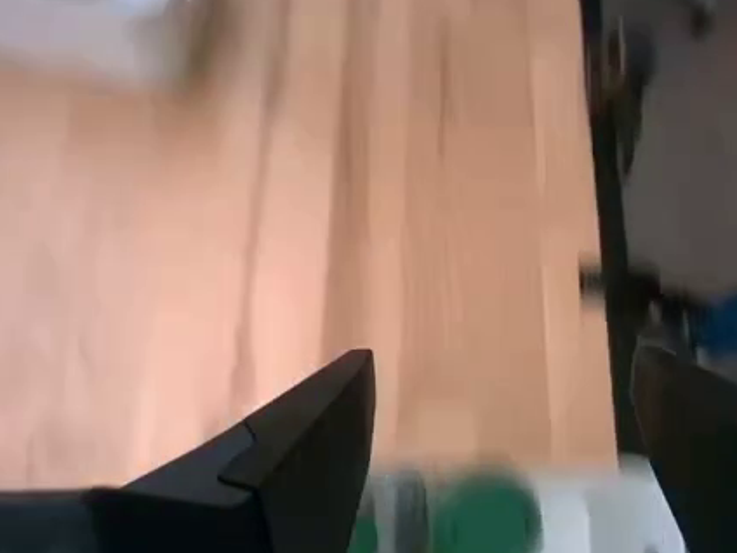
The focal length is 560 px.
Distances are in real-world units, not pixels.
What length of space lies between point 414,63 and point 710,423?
373mm

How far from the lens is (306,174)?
0.367m

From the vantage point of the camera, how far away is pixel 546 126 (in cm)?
39.8

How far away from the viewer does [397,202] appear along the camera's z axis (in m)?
0.367

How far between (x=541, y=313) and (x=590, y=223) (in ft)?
0.258

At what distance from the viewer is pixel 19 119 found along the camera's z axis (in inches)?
14.14

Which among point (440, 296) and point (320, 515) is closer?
point (320, 515)

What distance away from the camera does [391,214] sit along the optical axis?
365mm

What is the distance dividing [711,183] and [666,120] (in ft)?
0.675

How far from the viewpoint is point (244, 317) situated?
0.337m

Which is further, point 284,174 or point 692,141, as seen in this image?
point 692,141

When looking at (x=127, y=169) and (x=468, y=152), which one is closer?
(x=127, y=169)

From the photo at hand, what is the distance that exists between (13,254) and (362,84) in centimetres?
23.1

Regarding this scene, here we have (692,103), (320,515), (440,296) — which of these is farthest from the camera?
(692,103)

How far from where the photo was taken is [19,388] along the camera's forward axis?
0.315m

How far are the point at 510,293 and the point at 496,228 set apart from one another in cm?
4.5

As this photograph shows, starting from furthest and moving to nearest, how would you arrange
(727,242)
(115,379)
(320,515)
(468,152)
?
(727,242)
(468,152)
(115,379)
(320,515)

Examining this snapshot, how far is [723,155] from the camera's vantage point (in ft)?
4.605

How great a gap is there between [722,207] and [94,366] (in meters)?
1.500

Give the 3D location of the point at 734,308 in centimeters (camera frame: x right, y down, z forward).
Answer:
(74.7, 6.6, 105.8)

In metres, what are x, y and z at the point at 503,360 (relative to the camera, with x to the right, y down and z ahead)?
(0.085, 0.053, 0.343)

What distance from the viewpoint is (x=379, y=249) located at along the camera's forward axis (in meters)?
0.357

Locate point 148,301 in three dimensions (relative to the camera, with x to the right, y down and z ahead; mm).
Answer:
(-121, 14, 334)
